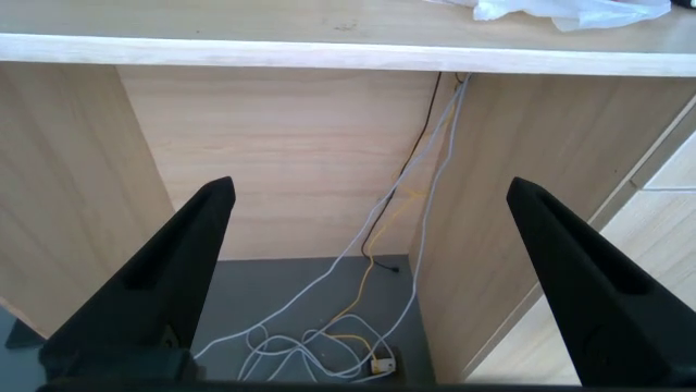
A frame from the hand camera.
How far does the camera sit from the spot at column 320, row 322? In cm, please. Approximately 102.0 centimetres.
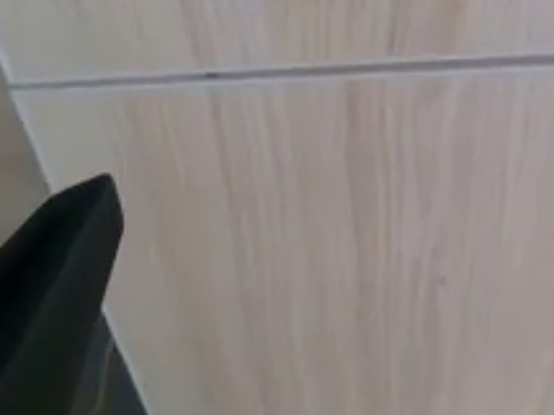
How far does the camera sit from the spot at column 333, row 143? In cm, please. Approximately 45.5 centimetres.
